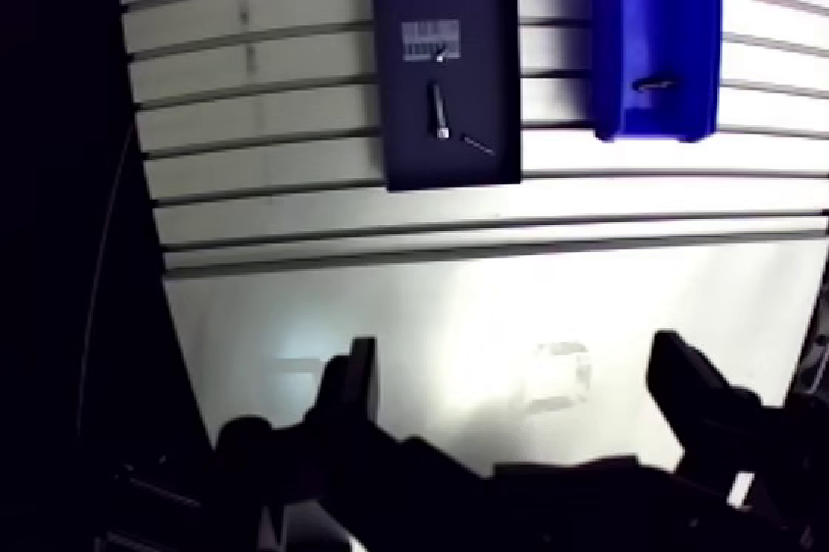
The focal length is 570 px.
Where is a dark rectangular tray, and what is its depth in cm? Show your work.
Pixel: (429, 162)
Endpoints: (380, 95), (518, 90)
Size in the image = sqrt((518 - 380)^2 + (95 - 90)^2) = 138 px
True size ≈ 12.6 cm
Depth = focal length * true size / size in the image = 570 * 12.6 / 138 = 52.0 cm
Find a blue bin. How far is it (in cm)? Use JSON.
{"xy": [655, 36], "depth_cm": 47.8}
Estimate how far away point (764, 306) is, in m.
0.614
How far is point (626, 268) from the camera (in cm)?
57.8
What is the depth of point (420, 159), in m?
0.521
